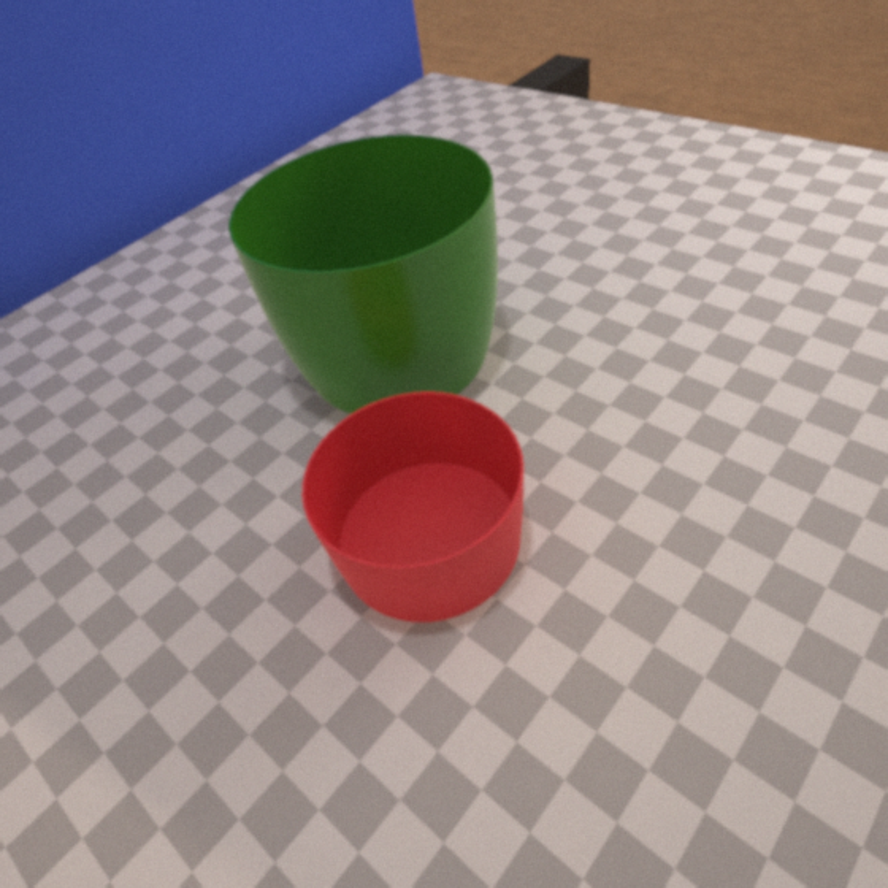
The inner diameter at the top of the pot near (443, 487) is 11.0 cm.
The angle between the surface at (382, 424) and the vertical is 3 degrees.
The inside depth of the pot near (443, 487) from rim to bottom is 5.6 cm.
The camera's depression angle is 48 degrees.
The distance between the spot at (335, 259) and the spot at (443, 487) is 21.6 cm.
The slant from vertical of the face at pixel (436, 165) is 1 degree.
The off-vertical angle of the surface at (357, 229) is 5 degrees.
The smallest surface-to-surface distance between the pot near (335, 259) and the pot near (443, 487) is 3.2 cm.
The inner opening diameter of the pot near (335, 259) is 15.9 cm.
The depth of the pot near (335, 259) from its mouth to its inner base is 11.9 cm.
